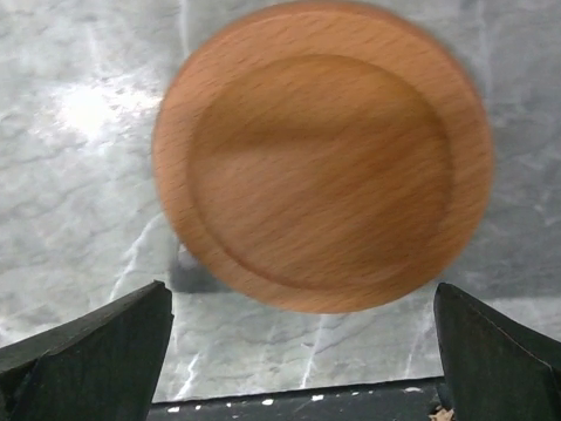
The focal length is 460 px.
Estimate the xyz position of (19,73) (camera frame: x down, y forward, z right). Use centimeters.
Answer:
(-3.4, 12.3, -6.6)

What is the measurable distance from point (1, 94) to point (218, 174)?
0.059m

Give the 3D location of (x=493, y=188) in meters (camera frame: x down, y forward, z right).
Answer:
(-0.006, 0.125, 0.060)

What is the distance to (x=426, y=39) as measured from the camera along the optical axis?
0.102 meters

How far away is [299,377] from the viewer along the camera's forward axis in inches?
6.98

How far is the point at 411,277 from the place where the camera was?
13.5 cm

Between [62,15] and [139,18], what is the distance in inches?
0.72

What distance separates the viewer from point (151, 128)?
0.127m

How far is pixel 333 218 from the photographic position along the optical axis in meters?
0.128

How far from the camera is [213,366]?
179 mm

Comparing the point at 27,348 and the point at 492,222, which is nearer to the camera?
the point at 27,348

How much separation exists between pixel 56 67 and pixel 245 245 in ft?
0.218

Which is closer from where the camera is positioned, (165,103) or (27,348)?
(27,348)

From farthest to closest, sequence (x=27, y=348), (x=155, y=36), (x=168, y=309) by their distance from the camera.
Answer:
1. (x=168, y=309)
2. (x=155, y=36)
3. (x=27, y=348)

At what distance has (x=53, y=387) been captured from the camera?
0.283ft

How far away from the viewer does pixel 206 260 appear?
14.0cm

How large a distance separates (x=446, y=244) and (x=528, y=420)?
0.191ft

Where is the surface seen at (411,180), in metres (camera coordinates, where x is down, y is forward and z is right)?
(-0.008, 0.120, 0.035)

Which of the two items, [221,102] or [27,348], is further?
[221,102]

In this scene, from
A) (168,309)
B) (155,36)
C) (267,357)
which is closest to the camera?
(155,36)

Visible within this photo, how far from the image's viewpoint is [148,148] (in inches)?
5.13

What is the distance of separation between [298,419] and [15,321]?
11.6 cm
